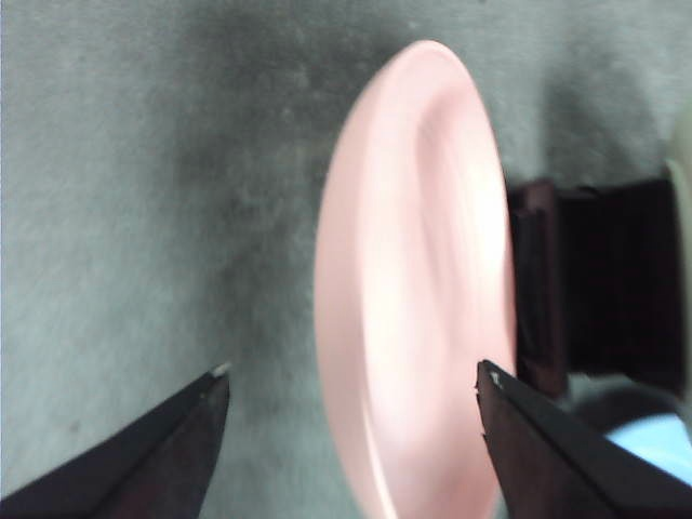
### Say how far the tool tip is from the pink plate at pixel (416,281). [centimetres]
12.8 cm.

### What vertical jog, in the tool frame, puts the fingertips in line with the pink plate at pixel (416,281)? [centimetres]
Down by 2.5 cm.

